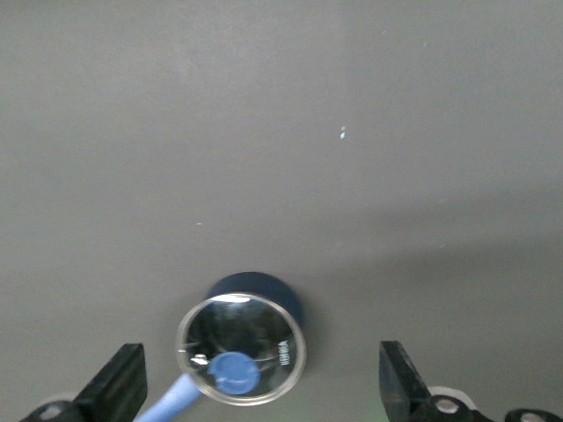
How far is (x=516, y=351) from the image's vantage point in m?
0.589

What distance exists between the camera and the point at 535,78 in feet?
1.620

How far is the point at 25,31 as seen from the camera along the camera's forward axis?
1.763 feet

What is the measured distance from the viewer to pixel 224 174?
562mm

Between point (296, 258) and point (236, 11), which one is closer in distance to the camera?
point (236, 11)

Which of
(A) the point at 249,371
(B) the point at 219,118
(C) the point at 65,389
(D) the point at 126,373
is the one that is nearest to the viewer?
(D) the point at 126,373

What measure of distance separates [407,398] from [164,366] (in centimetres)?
61.9

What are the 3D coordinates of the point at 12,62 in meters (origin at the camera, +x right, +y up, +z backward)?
(-0.364, 0.202, -0.549)

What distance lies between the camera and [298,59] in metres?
0.514

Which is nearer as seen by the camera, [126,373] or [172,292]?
[126,373]

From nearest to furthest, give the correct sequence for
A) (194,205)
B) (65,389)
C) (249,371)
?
(249,371), (194,205), (65,389)

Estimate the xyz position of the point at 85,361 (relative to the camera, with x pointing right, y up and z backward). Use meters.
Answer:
(-0.327, -0.251, -0.666)

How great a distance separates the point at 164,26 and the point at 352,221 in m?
0.359

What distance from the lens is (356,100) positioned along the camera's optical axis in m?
0.520

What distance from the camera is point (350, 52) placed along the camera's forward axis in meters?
0.506

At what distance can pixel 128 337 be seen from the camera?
2.119 ft

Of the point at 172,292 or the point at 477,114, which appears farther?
the point at 172,292

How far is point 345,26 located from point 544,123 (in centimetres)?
28.5

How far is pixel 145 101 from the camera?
546 millimetres

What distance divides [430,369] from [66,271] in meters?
0.585

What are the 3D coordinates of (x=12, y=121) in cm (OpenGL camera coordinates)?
(-38.0, 12.7, -57.1)

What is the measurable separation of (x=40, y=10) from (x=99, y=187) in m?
0.240

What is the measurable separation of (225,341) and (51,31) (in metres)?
0.474
